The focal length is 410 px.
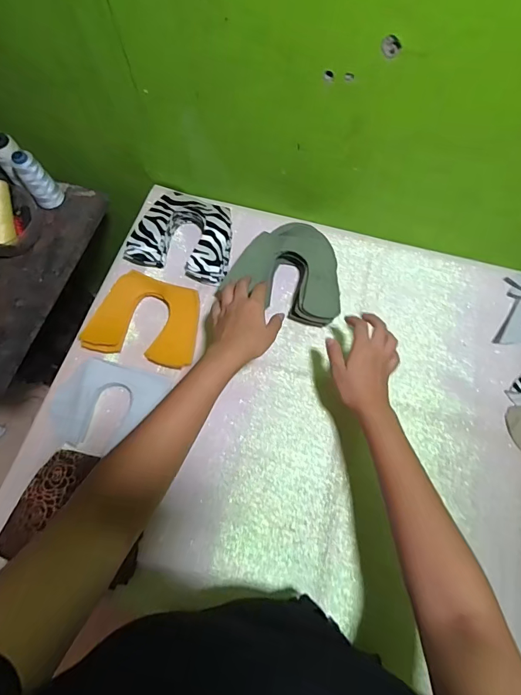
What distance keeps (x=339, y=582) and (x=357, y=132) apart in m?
0.581

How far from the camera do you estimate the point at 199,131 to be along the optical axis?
58.6cm

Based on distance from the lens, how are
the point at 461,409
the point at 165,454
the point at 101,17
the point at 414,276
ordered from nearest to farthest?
the point at 165,454, the point at 101,17, the point at 461,409, the point at 414,276

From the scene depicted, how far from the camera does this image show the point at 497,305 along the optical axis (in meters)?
0.650

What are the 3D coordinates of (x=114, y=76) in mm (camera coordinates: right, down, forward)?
(-206, -386, 542)

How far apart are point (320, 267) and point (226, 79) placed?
29.0cm

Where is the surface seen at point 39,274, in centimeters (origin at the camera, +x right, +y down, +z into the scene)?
(-37.2, -12.9, 70.1)

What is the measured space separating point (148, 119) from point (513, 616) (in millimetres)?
834

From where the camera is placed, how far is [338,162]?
56.0 cm

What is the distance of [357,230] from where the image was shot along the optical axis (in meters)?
0.693

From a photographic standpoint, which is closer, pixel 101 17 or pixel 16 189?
pixel 101 17

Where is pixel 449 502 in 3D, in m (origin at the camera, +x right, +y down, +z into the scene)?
(0.261, 0.207, 0.578)

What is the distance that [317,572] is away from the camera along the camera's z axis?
0.560 meters

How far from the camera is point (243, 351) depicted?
0.486m

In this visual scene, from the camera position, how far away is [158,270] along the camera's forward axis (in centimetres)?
68.6

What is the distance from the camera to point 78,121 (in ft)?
2.233

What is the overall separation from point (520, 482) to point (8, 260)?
87.6cm

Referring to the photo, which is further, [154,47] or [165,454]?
[154,47]

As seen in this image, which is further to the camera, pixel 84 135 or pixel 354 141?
pixel 84 135

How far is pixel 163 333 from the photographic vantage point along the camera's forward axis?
64.4cm

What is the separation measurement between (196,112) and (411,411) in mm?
539

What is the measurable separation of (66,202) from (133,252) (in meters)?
0.211

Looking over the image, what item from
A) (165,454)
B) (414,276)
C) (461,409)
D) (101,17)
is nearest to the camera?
(165,454)
